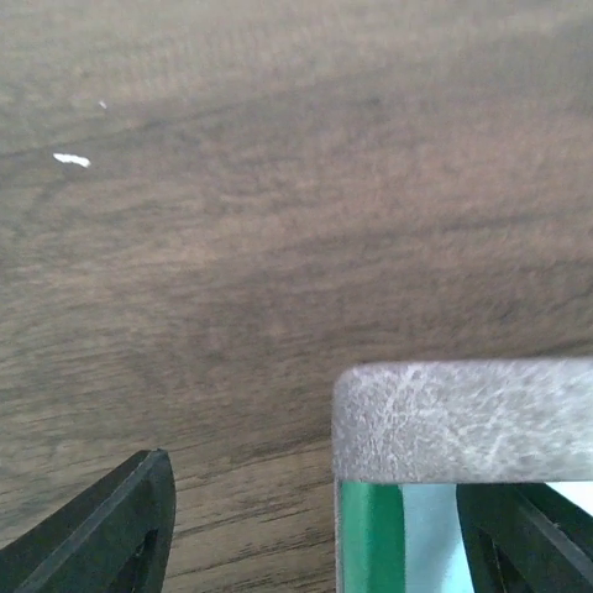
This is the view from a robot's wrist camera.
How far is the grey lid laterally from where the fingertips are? Approximately 31 millimetres right.
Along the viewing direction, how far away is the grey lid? About 67 millimetres from the camera.
